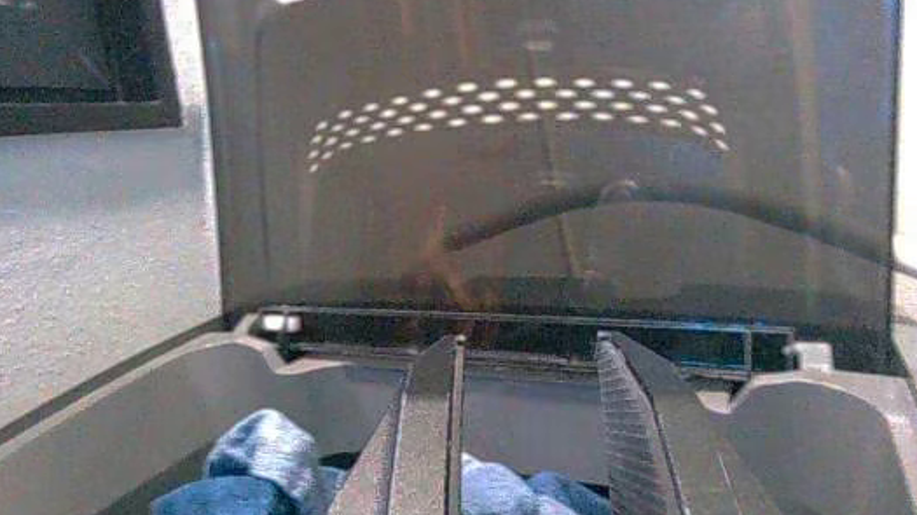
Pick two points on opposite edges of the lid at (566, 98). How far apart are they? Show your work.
Actual size ≈ 42.0 cm
Endpoints: (209, 86), (893, 109)
Size in pixels = √((893 - 209)² + (109 - 86)²) = 684 px
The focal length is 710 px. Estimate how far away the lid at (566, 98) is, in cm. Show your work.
Distance from the camera = focal length · actual size / size in pixels = 710 · 42.0 / 684 = 43.6 cm
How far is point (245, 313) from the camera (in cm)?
51.2
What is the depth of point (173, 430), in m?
0.45
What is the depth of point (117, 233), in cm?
61.7
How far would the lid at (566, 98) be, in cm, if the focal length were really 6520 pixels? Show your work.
Distance from the camera = focal length · actual size / size in pixels = 6520 · 42.0 / 684 = 400.4 cm
